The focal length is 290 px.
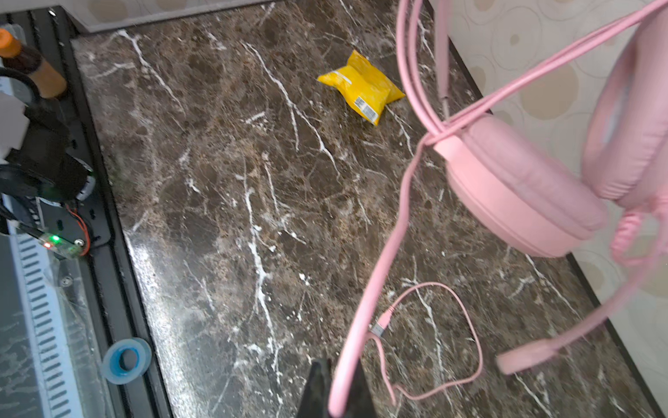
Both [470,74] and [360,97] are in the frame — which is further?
[470,74]

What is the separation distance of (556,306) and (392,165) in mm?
384

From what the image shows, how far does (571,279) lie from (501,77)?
40.4 centimetres

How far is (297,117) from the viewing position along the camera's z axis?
0.536m

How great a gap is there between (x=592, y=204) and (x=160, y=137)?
543 mm

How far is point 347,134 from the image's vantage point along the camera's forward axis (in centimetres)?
54.6

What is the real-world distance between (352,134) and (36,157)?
43.2cm

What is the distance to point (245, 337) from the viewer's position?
42.5 centimetres

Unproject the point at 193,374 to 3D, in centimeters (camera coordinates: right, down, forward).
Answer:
(-19.1, 21.0, 40.2)

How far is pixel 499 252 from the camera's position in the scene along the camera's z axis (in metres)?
0.538

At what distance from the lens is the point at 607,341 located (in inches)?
20.94

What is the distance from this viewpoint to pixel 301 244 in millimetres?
475

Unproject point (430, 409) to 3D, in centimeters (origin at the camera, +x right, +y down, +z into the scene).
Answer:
(14.7, 28.5, 44.5)

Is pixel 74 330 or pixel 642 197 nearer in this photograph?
pixel 642 197

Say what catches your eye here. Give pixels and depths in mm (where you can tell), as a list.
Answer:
- headphones [519, 200]: 167 mm
- worktop [236, 218]: 467 mm
- cable [375, 273]

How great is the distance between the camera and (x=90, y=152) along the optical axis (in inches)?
17.62

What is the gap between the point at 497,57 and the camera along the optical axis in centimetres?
60.6

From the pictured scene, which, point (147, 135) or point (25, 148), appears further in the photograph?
point (147, 135)
